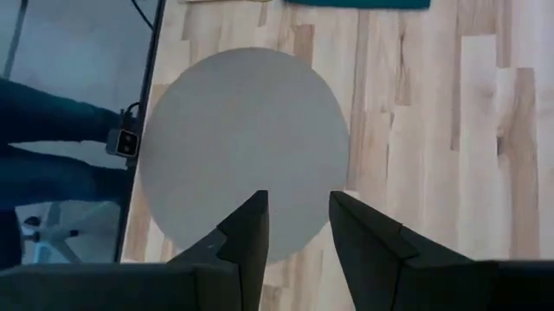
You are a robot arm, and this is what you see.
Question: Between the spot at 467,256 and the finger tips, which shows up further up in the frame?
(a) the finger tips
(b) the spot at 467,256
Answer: a

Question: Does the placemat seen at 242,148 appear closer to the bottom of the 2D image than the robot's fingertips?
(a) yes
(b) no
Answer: b

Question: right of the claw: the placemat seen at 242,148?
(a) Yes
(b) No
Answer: b

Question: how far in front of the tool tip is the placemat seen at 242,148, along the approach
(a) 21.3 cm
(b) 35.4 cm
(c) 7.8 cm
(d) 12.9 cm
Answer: b

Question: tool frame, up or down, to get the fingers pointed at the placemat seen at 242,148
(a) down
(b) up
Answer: a

